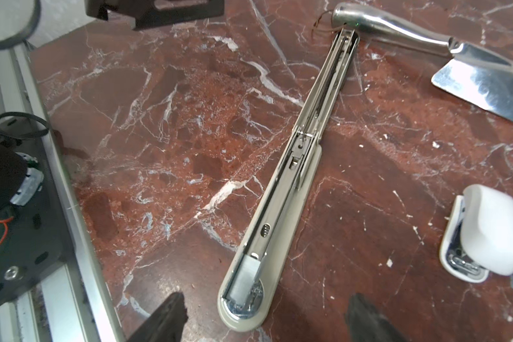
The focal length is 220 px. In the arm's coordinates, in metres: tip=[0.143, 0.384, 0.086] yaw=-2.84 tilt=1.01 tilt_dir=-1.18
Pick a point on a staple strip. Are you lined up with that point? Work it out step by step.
Staple strip: pixel (245, 275)
Where the gripper would land, going straight down: (273, 308)
Error right in the picture ≈ -0.015 m
Error up in the picture ≈ 0.016 m
Picture right, in the arm's axes = (cos(yaw), sin(yaw)) = (cos(-2.84), sin(-2.84)) = (-0.955, -0.297)
Picture up, in the arm's axes = (-sin(yaw), cos(yaw)) = (0.297, -0.955)
Move = error right * picture right + error up * picture up = -0.015 * (-0.955, -0.297) + 0.016 * (0.297, -0.955) = (0.019, -0.011) m
New position = tip + move = (0.143, 0.384) + (0.019, -0.011) = (0.162, 0.373) m
Length of the move = sqrt(0.019^2 + (-0.011)^2) = 0.022 m
Lined up (within 0.02 m)? 0.022 >= 0.02, so no
